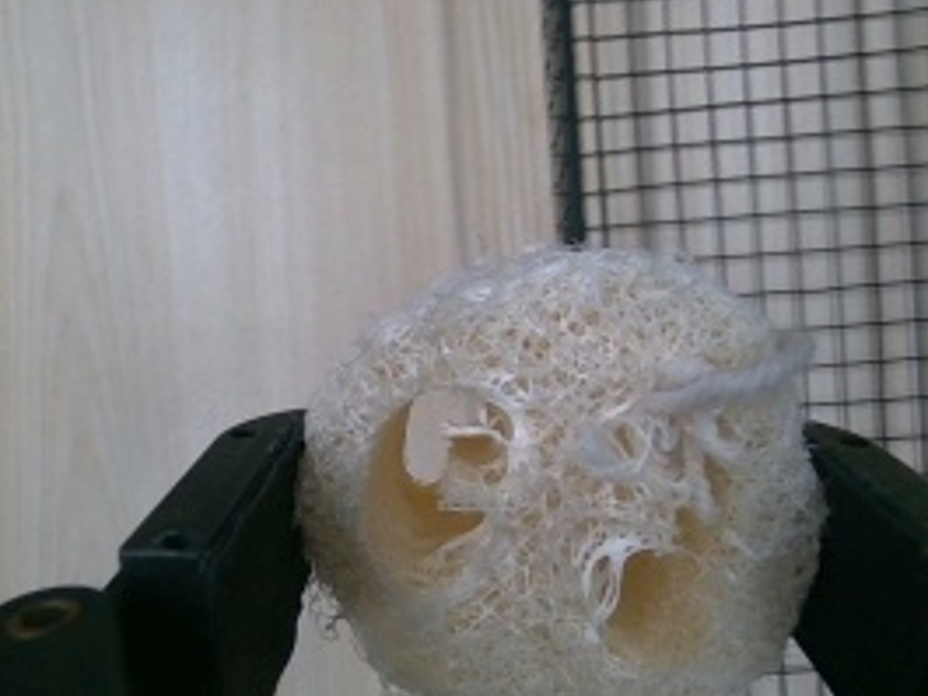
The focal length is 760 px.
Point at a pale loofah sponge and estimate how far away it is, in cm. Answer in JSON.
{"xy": [562, 501], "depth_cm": 7.1}
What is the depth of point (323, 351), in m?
0.265
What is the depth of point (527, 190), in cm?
26.1
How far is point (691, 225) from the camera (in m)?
0.259
